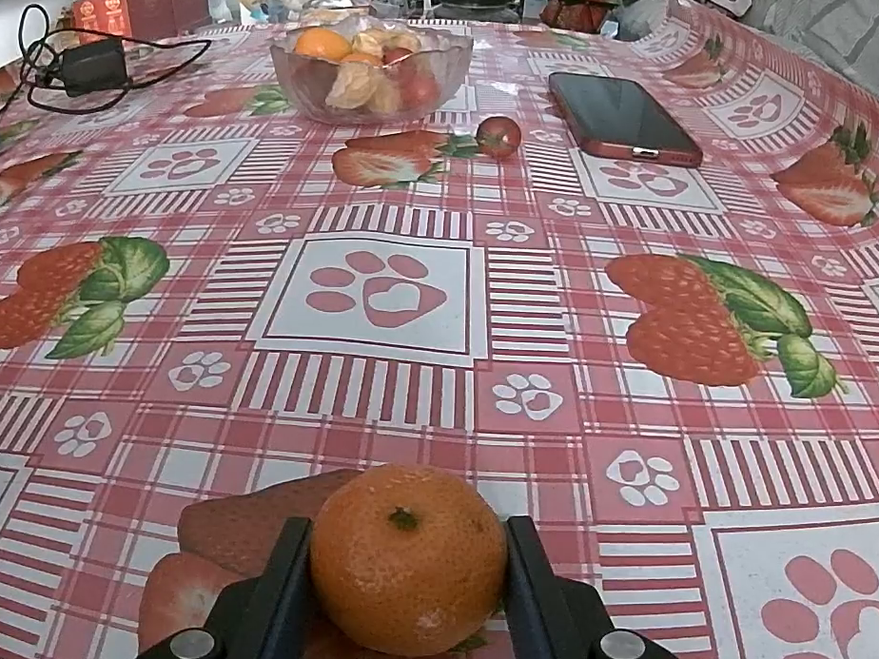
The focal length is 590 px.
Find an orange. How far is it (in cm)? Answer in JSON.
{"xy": [406, 551], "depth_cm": 9.6}
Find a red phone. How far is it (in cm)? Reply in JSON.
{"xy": [618, 122], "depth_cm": 31.9}
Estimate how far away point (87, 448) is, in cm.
14.8
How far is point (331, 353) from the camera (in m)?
0.176
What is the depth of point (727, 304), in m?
0.197
